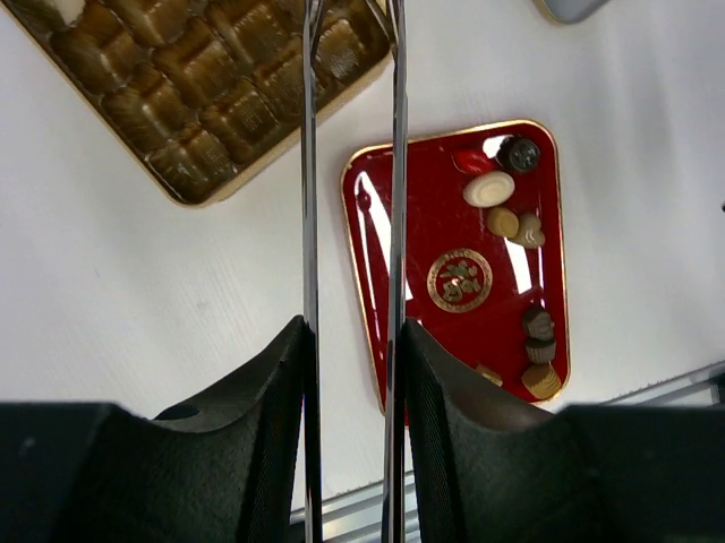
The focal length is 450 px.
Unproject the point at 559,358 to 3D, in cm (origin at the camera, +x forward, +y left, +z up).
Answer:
(38.1, -16.8, -7.2)

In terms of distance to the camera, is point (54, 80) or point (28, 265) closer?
point (54, 80)

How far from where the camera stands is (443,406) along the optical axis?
0.076m

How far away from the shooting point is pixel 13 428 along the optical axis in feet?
0.109

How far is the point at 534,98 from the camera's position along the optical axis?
0.341 m

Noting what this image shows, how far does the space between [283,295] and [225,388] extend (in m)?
0.283

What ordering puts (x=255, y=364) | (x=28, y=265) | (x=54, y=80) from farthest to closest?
(x=28, y=265) → (x=54, y=80) → (x=255, y=364)

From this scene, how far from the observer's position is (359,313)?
37.5 centimetres

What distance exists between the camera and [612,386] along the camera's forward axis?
16.20 inches

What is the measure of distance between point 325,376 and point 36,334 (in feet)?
0.785

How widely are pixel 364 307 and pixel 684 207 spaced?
28.4cm

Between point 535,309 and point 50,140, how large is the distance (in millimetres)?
401

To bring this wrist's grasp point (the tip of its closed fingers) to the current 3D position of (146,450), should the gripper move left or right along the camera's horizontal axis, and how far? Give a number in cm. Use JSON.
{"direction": "left", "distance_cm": 1.6}

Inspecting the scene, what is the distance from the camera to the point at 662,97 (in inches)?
13.69

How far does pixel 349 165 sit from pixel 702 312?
34.5cm

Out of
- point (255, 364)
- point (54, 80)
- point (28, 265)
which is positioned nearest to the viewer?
point (255, 364)

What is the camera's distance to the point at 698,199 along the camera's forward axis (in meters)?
0.371

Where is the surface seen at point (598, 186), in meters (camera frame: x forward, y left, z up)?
(0.362, -0.193, 0.072)

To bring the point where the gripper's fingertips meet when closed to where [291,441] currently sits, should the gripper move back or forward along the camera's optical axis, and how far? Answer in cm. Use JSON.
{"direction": "back", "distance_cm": 5.1}

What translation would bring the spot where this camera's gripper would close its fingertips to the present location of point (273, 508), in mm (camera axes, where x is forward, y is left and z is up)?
(-70, 13, -24)

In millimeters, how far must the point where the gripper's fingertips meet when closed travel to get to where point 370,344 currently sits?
230

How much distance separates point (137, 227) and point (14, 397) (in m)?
0.187

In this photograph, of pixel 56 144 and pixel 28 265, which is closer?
pixel 56 144

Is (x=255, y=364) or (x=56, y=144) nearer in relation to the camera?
(x=255, y=364)

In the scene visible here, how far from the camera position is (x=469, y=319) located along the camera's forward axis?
1.250ft

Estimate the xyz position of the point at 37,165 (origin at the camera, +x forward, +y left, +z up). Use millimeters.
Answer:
(327, 243, 81)

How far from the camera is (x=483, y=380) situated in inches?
3.64
